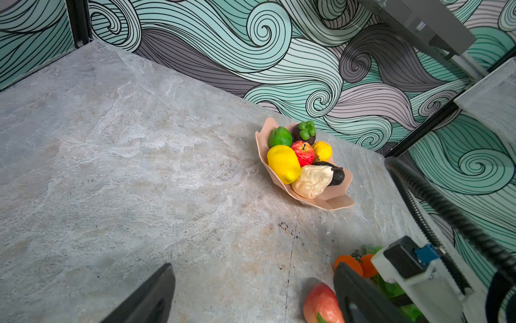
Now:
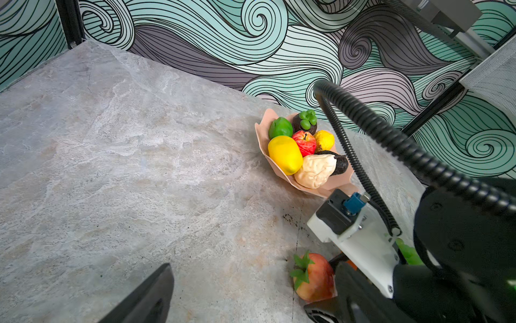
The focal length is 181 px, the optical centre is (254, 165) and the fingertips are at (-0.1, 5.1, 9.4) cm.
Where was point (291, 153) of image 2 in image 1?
[289, 162]
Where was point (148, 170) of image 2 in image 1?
[148, 172]
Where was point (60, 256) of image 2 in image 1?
[58, 255]
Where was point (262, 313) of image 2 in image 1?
[254, 320]
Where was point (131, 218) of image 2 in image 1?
[130, 219]
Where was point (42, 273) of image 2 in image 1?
[40, 271]
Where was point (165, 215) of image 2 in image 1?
[163, 218]
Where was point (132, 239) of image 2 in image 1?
[130, 241]
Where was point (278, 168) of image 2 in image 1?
[276, 177]
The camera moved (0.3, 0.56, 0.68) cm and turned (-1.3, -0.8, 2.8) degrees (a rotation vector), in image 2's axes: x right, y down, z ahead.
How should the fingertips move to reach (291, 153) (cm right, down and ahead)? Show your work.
Same point in image 1: (289, 162)
Lens distortion: small
With the camera's turn undone = (289, 162) rotated by (1.3, 0.8, -2.8) degrees = (291, 156)
Disparity in y = 156 - 153 = 3 px, too small to triangulate
Depth ≈ 33.5 cm
Right of the camera = (x - centre x) × depth / focal length = (291 - 254) × 33.5 / 181 = 6.8 cm
Down from the camera = (y - centre y) × depth / focal length = (153 - 165) × 33.5 / 181 = -2.2 cm
From the fingertips = (right, down, depth) - fingertips = (6.8, -2.2, 33.5) - (-0.1, 5.1, 9.4) = (6.9, -7.3, 24.1) cm
Between the fingers? no
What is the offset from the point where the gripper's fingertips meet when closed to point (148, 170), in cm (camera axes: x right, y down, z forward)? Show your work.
Same point in image 1: (148, 172)
Lens distortion: small
With the camera's turn undone = (148, 172) rotated by (1.3, 0.8, -2.8) degrees = (152, 173)
Disparity in x = 152 - 148 = 4 px, too small to triangulate
Depth ≈ 28.9 cm
Right of the camera ≈ -16.9 cm
Down from the camera ≈ 0.6 cm
From the fingertips = (right, down, depth) - fingertips = (-16.9, 0.6, 28.9) - (-0.1, 5.1, 9.4) = (-16.8, -4.5, 19.5) cm
Between the fingers? no
